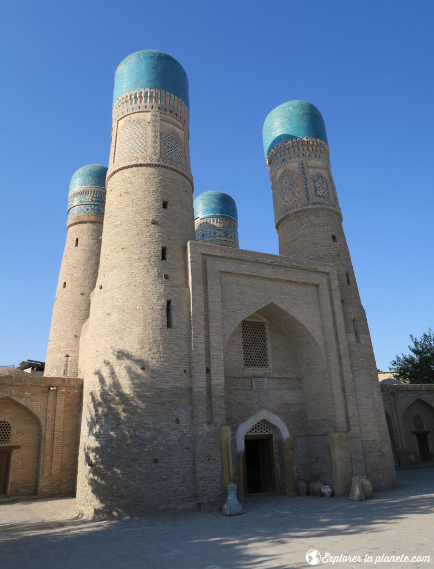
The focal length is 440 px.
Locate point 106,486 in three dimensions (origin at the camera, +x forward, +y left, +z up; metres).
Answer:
(9.35, 2.34, -4.30)

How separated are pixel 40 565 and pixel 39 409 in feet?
23.2

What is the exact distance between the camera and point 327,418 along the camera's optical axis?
12.0 metres

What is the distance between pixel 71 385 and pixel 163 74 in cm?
993

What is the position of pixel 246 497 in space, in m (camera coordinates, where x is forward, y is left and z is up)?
(11.15, -0.75, -5.39)

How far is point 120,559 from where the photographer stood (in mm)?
6121

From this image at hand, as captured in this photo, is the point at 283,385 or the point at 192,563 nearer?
the point at 192,563

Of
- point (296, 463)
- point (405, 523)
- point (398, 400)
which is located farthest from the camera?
point (398, 400)

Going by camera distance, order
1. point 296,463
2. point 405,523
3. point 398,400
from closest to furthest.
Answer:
1. point 405,523
2. point 296,463
3. point 398,400

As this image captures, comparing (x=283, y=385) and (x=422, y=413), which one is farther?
(x=422, y=413)

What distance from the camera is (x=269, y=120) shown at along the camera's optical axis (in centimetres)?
1761

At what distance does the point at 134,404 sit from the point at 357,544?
529 cm

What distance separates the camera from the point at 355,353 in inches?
517

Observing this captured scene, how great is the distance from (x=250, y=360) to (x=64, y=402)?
5606mm

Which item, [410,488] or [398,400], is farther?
[398,400]

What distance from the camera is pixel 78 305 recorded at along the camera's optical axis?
17188 millimetres

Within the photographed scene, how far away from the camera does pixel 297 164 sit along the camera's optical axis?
1602cm

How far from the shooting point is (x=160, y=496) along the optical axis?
30.5ft

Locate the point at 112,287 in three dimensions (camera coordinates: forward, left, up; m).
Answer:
(11.12, 2.64, -0.08)

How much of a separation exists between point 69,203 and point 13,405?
33.2ft

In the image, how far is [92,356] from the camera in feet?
35.7

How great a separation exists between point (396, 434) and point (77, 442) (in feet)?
42.0

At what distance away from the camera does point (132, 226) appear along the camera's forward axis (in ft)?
38.6
